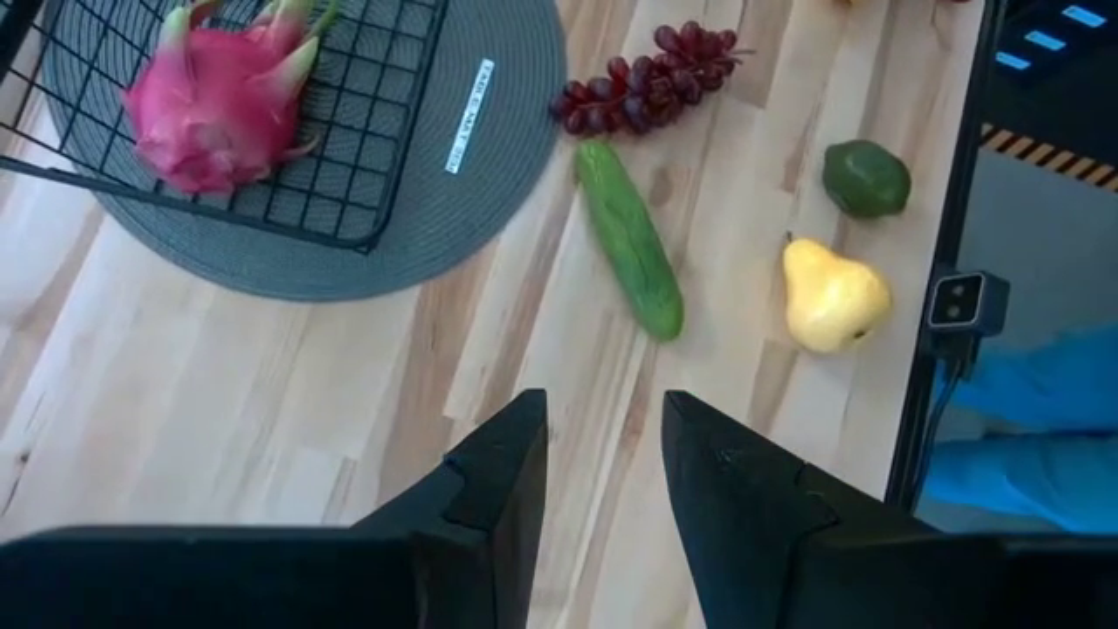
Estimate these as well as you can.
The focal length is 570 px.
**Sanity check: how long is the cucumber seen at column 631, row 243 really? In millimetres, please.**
161 mm

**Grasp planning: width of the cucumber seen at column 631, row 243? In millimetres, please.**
39 mm

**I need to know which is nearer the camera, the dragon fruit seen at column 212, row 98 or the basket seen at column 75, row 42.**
The dragon fruit

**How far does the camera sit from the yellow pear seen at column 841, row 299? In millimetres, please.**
396 mm

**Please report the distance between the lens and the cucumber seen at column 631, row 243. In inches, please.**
16.1 in

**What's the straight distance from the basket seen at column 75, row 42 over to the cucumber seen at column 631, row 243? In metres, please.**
0.420 m

